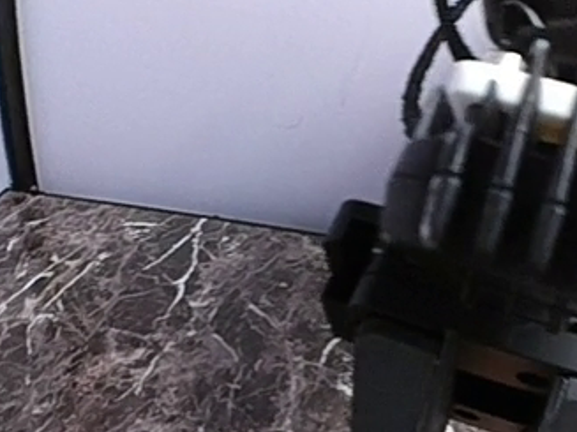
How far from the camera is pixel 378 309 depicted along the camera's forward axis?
13.0 cm

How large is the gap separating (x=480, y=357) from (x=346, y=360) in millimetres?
392

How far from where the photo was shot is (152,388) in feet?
1.55

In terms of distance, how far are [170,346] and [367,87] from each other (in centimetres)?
34.8

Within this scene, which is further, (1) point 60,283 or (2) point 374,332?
(1) point 60,283

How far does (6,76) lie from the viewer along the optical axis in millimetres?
758

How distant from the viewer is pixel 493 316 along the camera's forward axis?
0.398 feet

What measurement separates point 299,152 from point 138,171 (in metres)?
0.23

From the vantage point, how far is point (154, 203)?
81.9cm

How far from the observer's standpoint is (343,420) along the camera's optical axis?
44.7 centimetres

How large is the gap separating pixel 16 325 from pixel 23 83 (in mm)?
399

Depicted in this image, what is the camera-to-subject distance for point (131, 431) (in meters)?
0.43

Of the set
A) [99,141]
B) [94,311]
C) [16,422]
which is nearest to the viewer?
[16,422]

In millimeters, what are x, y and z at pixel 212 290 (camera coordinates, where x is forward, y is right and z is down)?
(590, -75, 71)

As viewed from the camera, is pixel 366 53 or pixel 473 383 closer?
pixel 473 383

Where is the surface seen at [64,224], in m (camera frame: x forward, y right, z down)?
(0.696, -0.269, 0.005)

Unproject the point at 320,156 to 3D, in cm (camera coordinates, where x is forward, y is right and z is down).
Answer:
(71.5, 3.7, -7.1)

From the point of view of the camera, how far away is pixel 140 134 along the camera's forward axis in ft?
2.54

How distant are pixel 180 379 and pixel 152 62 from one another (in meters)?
0.41

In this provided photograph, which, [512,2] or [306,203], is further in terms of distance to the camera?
[306,203]

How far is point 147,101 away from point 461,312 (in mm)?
680

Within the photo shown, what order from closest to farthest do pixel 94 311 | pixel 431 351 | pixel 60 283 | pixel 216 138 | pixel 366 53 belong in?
pixel 431 351, pixel 94 311, pixel 60 283, pixel 366 53, pixel 216 138

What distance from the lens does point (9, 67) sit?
2.486 feet
